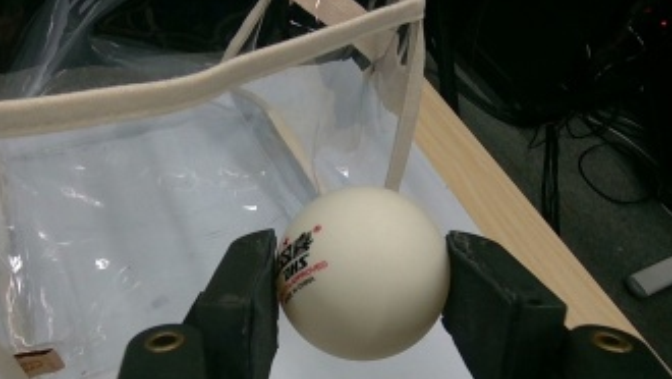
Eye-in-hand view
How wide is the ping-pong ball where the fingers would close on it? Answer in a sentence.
A gripper closing on the ping-pong ball needs an opening of about 1.3 inches.

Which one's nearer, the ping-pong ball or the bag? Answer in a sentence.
Checking the ping-pong ball against the bag, the one with less depth is the ping-pong ball.

